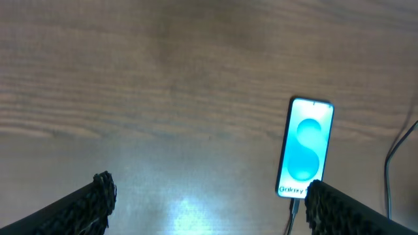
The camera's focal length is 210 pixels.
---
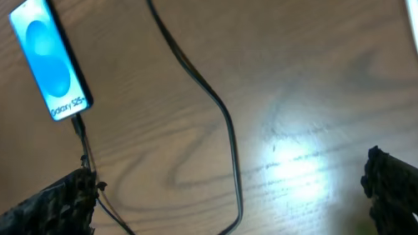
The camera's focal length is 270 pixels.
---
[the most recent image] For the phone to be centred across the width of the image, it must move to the right.
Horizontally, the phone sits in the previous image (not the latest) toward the right.
